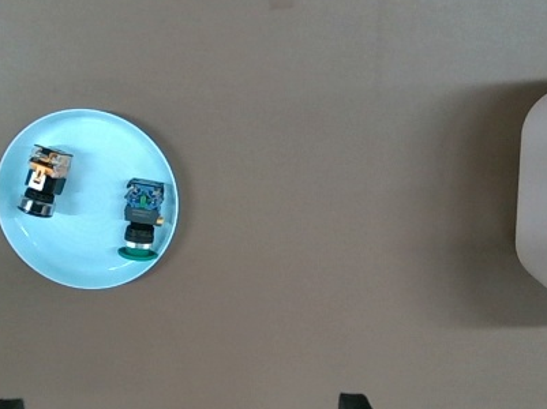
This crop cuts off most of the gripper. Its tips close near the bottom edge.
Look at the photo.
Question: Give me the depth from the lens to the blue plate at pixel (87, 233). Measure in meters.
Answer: 0.546 m

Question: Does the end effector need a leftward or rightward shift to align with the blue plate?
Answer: left

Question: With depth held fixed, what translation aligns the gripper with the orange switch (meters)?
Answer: left: 0.153 m and up: 0.054 m

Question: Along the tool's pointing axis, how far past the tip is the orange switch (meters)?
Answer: 0.342 m

